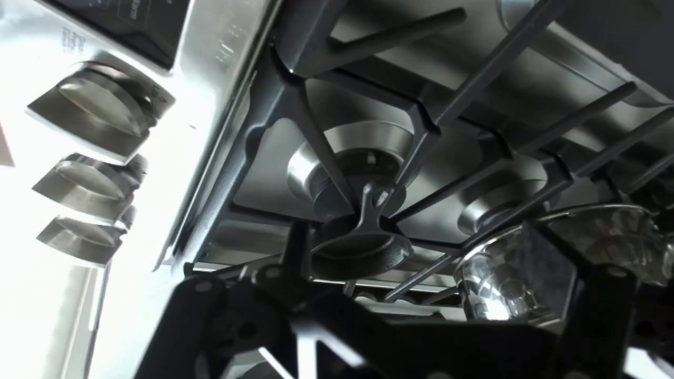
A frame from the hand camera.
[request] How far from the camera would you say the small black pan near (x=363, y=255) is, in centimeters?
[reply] 35.4cm
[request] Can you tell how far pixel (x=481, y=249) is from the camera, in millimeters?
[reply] 372mm
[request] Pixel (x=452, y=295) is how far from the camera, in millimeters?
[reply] 513mm
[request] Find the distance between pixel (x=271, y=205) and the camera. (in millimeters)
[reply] 388mm
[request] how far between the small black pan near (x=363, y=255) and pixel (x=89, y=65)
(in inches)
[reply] 9.8in
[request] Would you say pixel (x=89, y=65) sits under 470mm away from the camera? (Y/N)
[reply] Y
